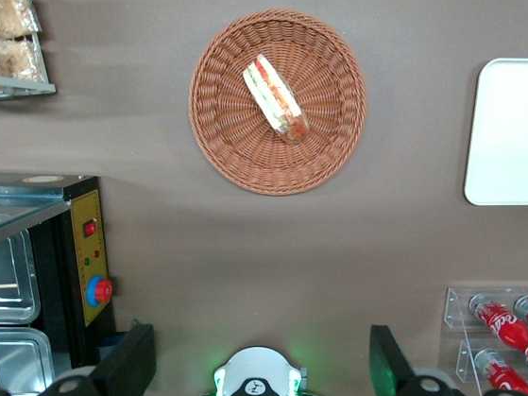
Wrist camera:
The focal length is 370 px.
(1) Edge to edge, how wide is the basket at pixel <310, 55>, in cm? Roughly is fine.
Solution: 29 cm
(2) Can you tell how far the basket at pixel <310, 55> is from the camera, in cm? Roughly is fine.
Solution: 62 cm
